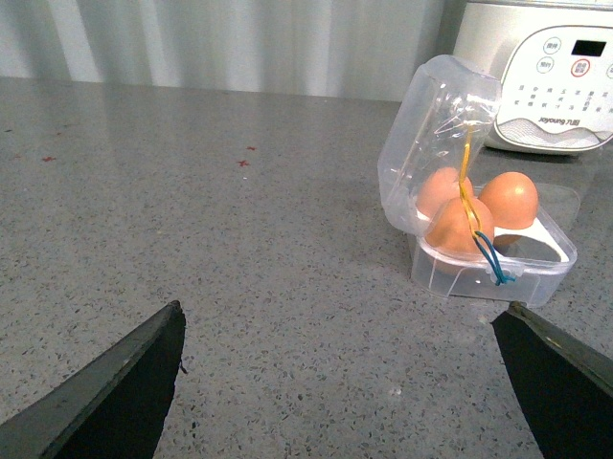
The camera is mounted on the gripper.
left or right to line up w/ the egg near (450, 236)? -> The egg near (450, 236)? right.
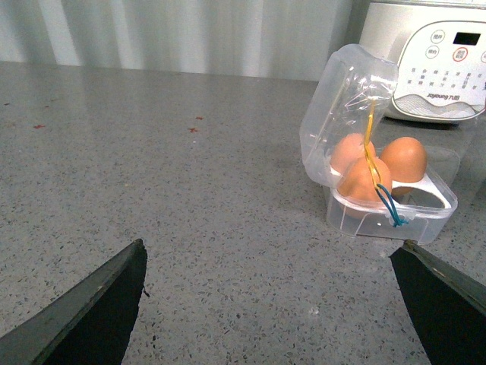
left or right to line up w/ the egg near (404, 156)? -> The egg near (404, 156)? right.
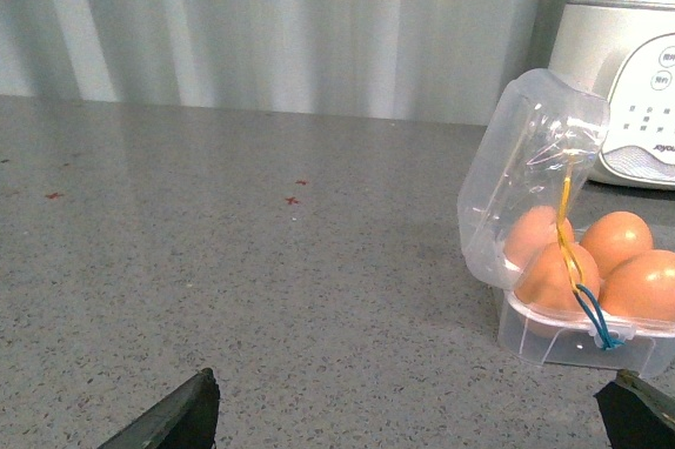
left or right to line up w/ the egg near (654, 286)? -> The egg near (654, 286)? right.
